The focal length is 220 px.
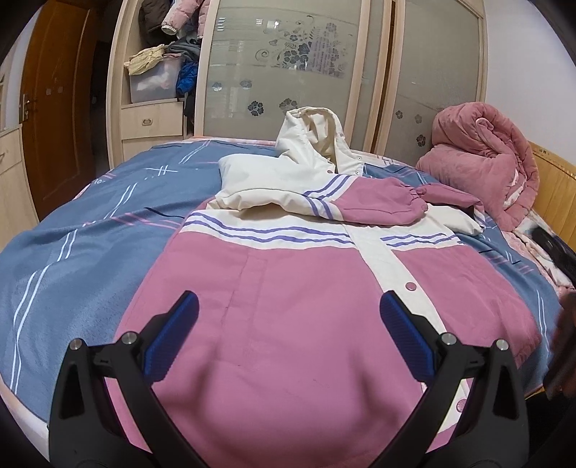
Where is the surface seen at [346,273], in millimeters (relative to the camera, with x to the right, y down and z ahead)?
(66, 50, 243)

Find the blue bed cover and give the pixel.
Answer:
(72, 234)

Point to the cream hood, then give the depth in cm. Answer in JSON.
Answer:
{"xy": [313, 133], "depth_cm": 62.2}

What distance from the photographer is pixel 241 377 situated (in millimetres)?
124

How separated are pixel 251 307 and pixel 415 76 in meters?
1.404

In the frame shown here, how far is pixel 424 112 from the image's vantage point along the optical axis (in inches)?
39.84

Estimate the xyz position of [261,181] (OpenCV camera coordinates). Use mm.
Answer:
(-40, -73, 333)

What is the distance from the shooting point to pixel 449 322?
18.5cm

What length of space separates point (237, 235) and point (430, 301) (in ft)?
0.829

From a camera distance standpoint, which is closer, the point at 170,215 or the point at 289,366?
the point at 289,366

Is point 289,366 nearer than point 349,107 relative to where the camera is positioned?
Yes

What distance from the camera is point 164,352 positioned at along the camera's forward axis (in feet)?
0.225

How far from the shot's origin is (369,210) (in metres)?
0.371

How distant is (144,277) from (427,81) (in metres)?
1.521

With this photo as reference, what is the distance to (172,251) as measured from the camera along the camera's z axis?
216mm

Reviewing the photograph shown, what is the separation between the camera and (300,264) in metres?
0.249

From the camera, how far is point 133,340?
0.061 metres

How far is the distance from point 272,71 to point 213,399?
116.7 centimetres
